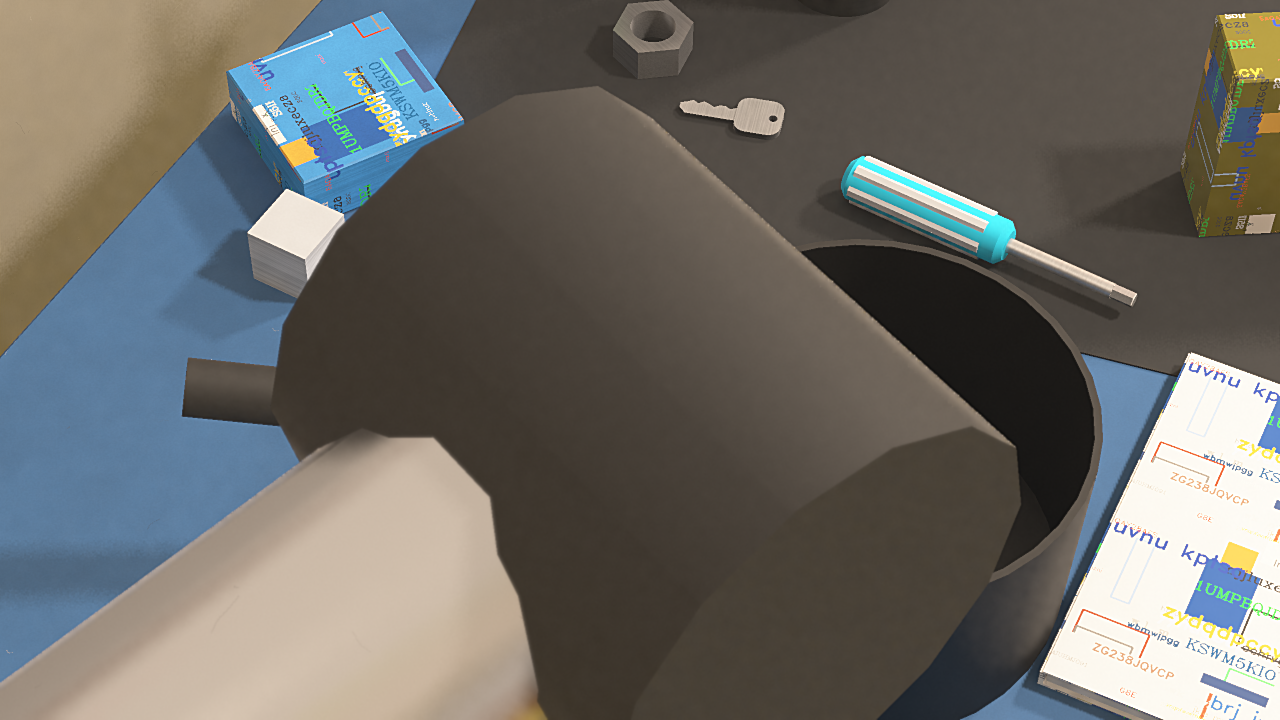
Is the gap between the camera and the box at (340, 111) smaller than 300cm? yep
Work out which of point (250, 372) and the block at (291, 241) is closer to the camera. point (250, 372)
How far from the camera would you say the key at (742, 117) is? 124.8cm
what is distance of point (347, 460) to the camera 56.9cm
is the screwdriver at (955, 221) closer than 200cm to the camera yep
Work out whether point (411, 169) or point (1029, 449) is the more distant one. point (1029, 449)
